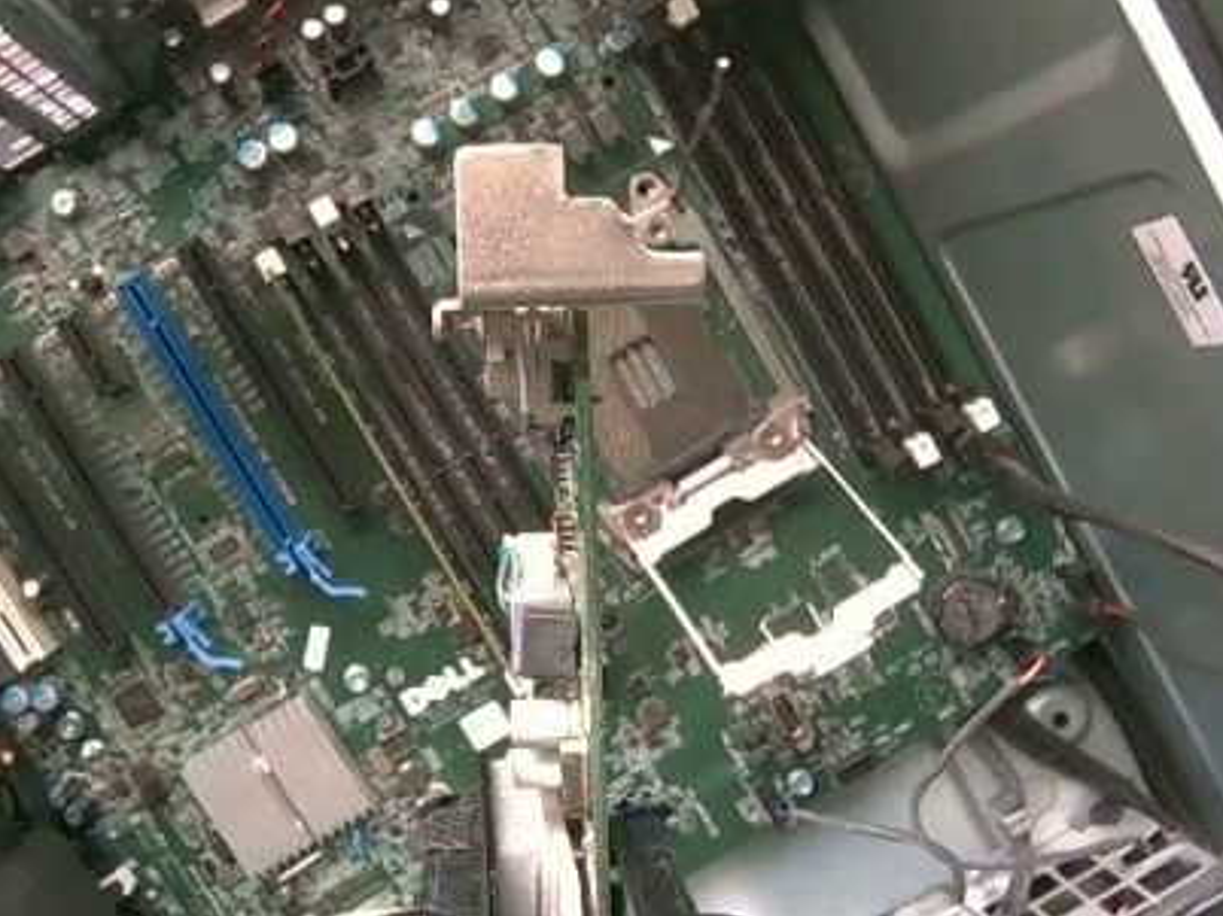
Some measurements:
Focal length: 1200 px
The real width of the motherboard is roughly 30.8 cm.
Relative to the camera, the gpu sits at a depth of 13.4 cm.
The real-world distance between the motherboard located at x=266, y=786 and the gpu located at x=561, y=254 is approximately 26.3 cm.
